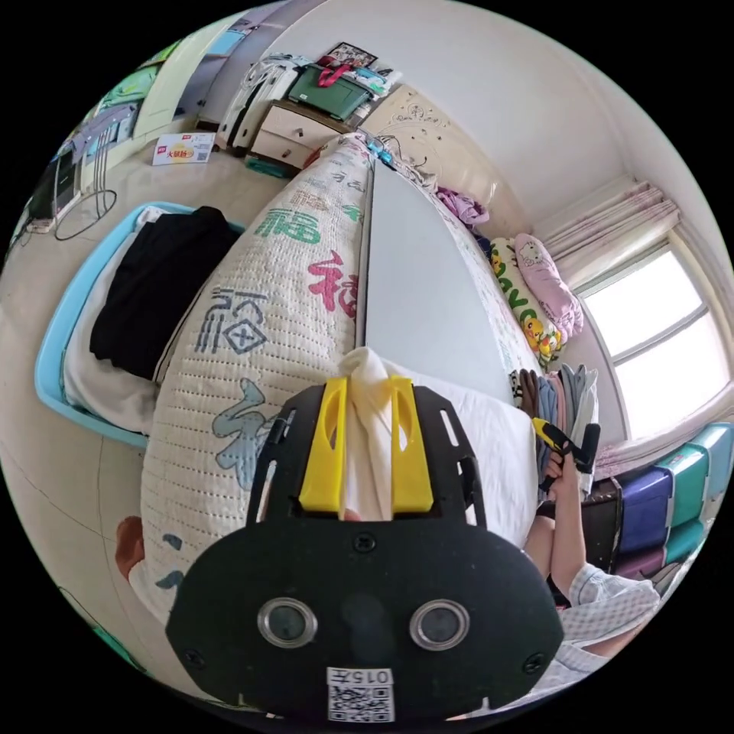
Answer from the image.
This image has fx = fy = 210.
How far does the camera sit from the surface at 218,249? Give it in centimeters.
Answer:
34
What's the distance to the surface at 232,311 from the camera position? Give it in centimeters.
Answer:
16
From where the camera is, is the surface at 244,331 the more distant one compared to the surface at 358,193?
Answer:
no
I'd like the distance from the camera to the surface at 378,243. Give it in centimeters.
Answer:
34
how far the surface at 206,423 from the surface at 367,193
Give it in centimeters.
Answer:
64
Tell me the distance from the viewpoint to the surface at 206,423. Give it in centimeters.
Answer:
12
Checking: how far is the surface at 367,193 from my camera right now? Give it in centimeters.
Answer:
47
